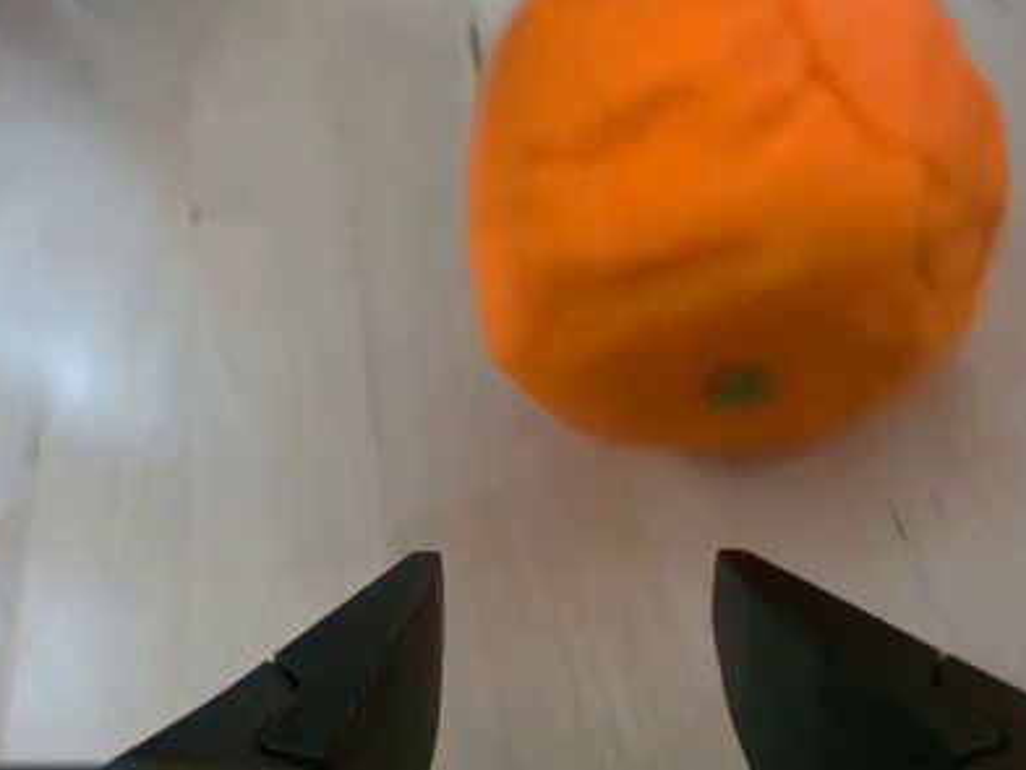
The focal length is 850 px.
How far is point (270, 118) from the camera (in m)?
0.242
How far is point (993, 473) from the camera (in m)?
0.124
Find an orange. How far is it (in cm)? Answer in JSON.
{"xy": [737, 210], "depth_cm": 9.0}
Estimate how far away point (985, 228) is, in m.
0.099
